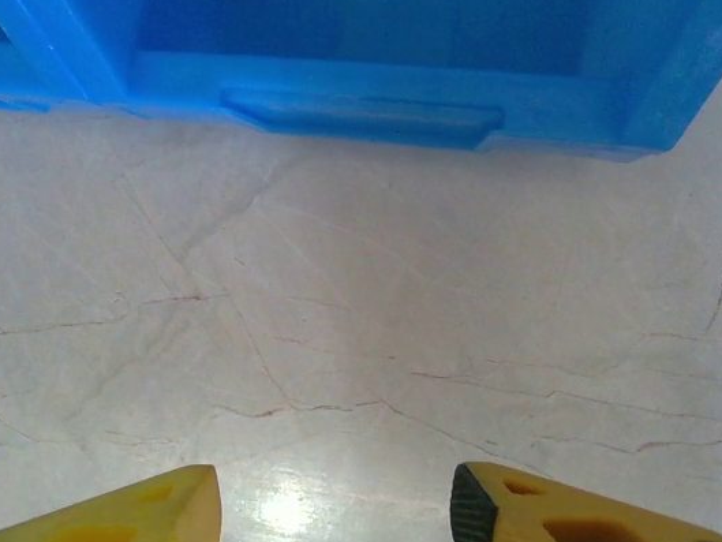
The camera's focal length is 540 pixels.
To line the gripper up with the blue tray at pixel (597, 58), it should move 3.2 in to the right and 2.5 in up.
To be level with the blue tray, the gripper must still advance 4.3 in.
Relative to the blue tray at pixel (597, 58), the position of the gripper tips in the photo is lower.
